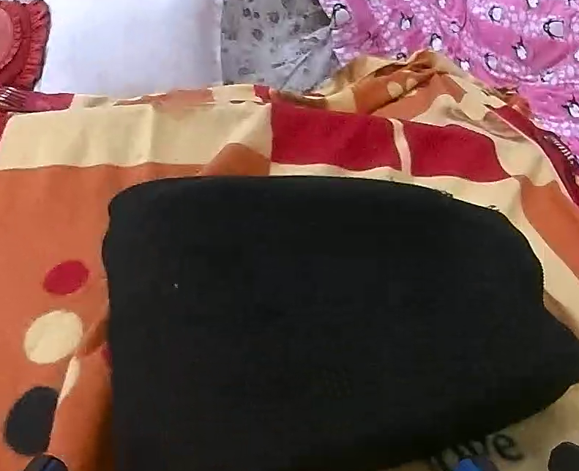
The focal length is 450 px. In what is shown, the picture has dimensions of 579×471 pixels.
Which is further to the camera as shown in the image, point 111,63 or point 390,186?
point 111,63

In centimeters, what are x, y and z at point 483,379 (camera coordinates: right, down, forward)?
(7.0, 4.8, 14.5)

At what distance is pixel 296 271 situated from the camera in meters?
0.17

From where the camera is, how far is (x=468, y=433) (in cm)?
15.0

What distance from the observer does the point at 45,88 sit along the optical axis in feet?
2.41

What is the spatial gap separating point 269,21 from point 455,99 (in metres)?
0.49

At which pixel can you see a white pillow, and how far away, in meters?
[134, 31], 0.773 meters

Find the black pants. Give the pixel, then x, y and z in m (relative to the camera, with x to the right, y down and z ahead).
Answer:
(320, 338), at (0.011, 0.034, 0.147)

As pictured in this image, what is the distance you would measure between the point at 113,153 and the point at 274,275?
22.4cm

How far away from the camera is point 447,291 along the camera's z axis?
178 millimetres

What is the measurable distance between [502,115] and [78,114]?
663 millimetres

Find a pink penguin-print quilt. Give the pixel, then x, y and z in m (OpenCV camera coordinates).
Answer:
(577, 89), at (0.607, -0.342, 0.788)

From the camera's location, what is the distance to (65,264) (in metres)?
0.24

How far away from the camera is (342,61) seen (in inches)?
38.12

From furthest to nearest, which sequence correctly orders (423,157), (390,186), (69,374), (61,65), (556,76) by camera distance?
1. (556,76)
2. (61,65)
3. (423,157)
4. (390,186)
5. (69,374)

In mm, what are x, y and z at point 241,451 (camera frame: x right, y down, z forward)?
(-13, 58, 112)

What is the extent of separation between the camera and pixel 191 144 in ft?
1.14

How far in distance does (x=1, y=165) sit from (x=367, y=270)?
289 millimetres

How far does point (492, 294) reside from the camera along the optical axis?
0.601ft

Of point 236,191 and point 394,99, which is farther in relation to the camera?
point 394,99
